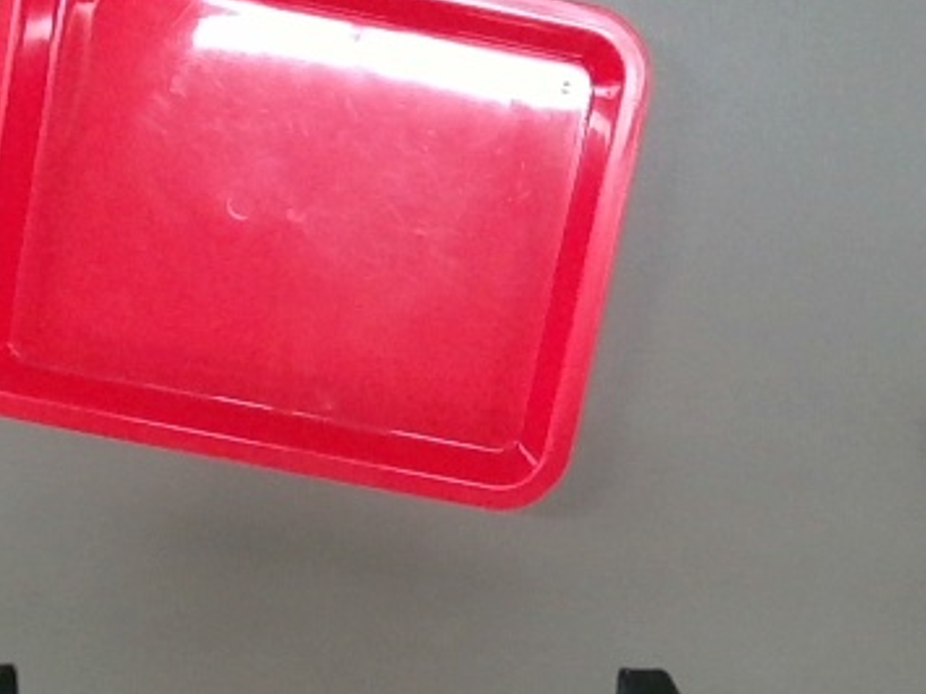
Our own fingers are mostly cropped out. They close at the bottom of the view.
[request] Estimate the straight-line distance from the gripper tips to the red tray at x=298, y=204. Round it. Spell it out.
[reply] thirty-nine centimetres
